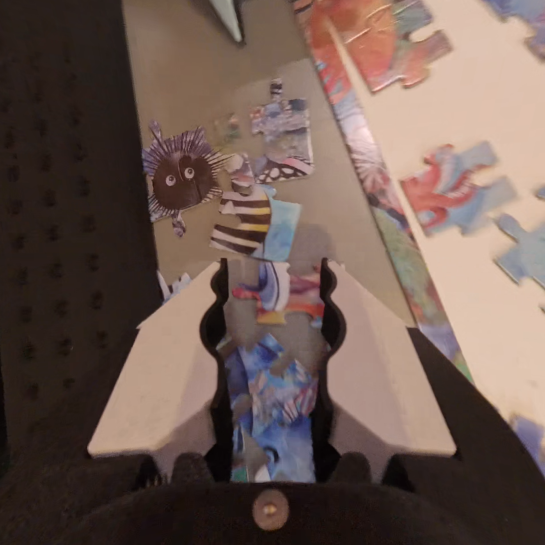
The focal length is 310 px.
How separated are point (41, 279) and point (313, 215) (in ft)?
0.52

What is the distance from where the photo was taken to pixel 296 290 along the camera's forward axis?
0.17m

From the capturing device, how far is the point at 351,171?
17.7 cm

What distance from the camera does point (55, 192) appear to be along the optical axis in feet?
0.61

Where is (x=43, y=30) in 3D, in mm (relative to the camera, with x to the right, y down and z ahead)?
(-140, -147, 203)

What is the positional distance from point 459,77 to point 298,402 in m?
0.19

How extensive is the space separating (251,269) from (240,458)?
0.339 feet

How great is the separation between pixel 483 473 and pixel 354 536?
1.16 inches

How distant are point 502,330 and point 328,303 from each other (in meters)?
0.11

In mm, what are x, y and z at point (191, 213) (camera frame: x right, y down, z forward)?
(-48, -34, 191)

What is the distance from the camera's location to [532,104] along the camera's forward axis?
0.537ft

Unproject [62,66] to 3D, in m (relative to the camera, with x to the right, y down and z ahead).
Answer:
(-0.126, -0.122, 0.197)

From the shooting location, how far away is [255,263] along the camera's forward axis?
179 mm

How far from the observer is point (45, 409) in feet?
0.55

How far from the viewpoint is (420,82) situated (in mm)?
176

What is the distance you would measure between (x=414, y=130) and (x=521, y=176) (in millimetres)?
58

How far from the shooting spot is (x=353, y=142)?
0.585 ft

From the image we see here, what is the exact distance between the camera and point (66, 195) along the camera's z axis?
0.18 metres
